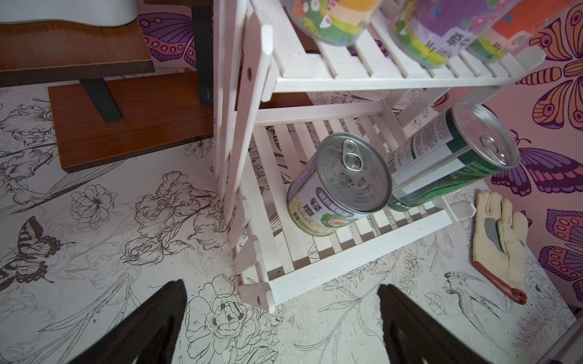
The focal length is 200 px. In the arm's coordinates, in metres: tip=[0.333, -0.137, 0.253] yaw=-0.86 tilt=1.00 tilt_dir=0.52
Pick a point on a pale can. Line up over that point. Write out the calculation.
Pale can: pixel (339, 190)
Where the gripper would land: (236, 297)
Offset right in the picture: about 0.056 m
Offset up in the picture: about 0.070 m
Picture right, in the arm's axes = (cos(yaw), sin(yaw)) = (cos(-0.86), sin(-0.86)) = (0.652, -0.758)
Picture up, in the arm's axes = (-sin(yaw), cos(yaw)) = (0.758, 0.652)
Move = offset right * picture right + offset up * picture up = 0.056 * (0.652, -0.758) + 0.070 * (0.758, 0.652) = (0.090, 0.003) m
Goal = tip + move = (0.333, -0.137) + (0.090, 0.003) = (0.423, -0.134) m
Distance to move = sqrt(0.090^2 + 0.003^2) = 0.090 m
Lined up already (within 0.02 m)? 0.090 >= 0.02, so no
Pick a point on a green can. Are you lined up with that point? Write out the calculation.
Green can: pixel (462, 148)
Where the gripper would land: (236, 297)
Offset right in the picture: about 0.168 m
Offset up in the picture: about 0.108 m
Picture right, in the arm's axes = (cos(yaw), sin(yaw)) = (cos(-0.86), sin(-0.86)) = (0.652, -0.758)
Picture up, in the arm's axes = (-sin(yaw), cos(yaw)) = (0.758, 0.652)
Move = offset right * picture right + offset up * picture up = 0.168 * (0.652, -0.758) + 0.108 * (0.758, 0.652) = (0.191, -0.057) m
Goal = tip + move = (0.333, -0.137) + (0.191, -0.057) = (0.524, -0.194) m
Distance to move = sqrt(0.191^2 + (-0.057)^2) = 0.199 m
Lined up (within 0.02 m)? 0.199 >= 0.02, so no
